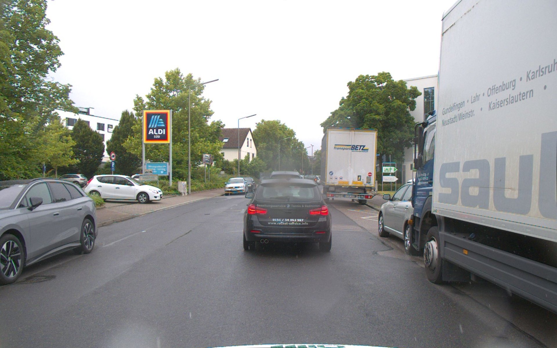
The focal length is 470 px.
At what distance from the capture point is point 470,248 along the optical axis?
18.3 feet

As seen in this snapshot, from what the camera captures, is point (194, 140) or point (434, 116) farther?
point (194, 140)

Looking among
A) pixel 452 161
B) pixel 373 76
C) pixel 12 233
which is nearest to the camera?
pixel 452 161

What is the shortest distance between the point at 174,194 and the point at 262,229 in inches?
1060

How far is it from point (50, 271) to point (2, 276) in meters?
1.07

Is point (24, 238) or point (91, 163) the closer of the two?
point (24, 238)

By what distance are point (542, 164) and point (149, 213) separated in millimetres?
18539

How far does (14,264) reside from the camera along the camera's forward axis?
7.04 m

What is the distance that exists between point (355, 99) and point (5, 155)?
141ft

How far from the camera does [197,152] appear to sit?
45.9 m

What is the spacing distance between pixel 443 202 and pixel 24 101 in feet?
53.6

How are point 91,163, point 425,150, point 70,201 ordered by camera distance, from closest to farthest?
point 425,150 < point 70,201 < point 91,163

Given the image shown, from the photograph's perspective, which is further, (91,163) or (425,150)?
(91,163)

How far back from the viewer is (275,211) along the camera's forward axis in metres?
8.49

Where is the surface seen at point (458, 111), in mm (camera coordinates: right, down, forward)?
(2233, -728, 5964)

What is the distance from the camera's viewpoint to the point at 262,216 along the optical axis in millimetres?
8675

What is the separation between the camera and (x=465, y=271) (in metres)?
6.31

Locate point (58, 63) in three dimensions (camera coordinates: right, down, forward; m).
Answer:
(-9.57, -4.37, 19.91)

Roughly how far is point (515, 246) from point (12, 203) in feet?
23.8

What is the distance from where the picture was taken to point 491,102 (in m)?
5.03

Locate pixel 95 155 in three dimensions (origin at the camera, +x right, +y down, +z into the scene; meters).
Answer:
(-30.51, -2.37, 75.94)

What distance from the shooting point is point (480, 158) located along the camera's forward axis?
5.19 metres

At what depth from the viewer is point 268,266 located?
328 inches
